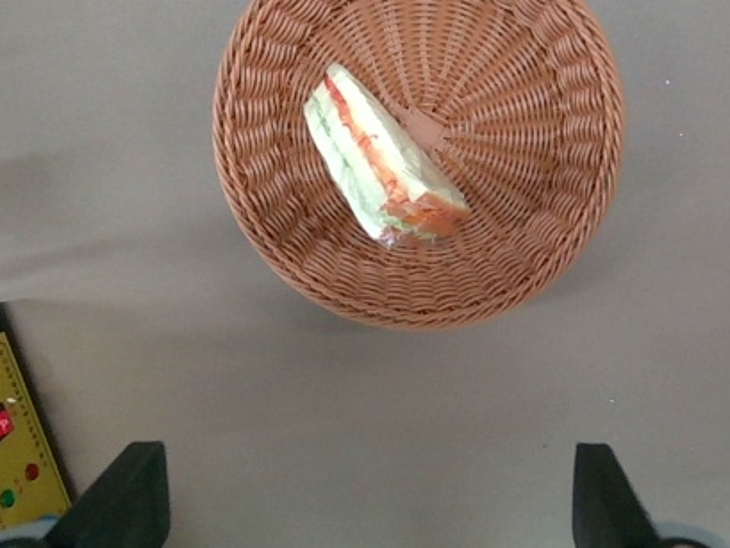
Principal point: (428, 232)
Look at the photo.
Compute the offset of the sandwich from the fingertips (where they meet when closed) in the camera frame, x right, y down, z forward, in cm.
[-1.9, -9.8, 28.0]
